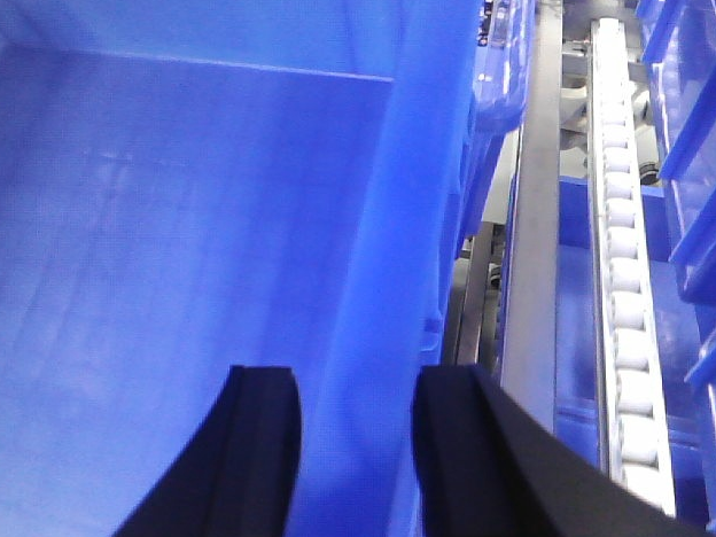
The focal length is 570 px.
Prompt: Check if the surface at column 228, row 286 is closer to camera than the surface at column 438, row 69.
A. No
B. Yes
Response: A

Prompt: Quick one: depth of the surface at column 674, row 203?
A. 25 cm
B. 95 cm
C. 186 cm
D. 48 cm
Response: D

Prompt: The surface at column 598, row 280 or the surface at column 156, row 435: which one is nearer the camera?
A. the surface at column 156, row 435
B. the surface at column 598, row 280
Response: A

Prompt: Give me the direct distance from the surface at column 598, row 280 to the surface at column 438, row 69.
A. 35 cm
B. 17 cm
C. 74 cm
D. 156 cm
Response: A

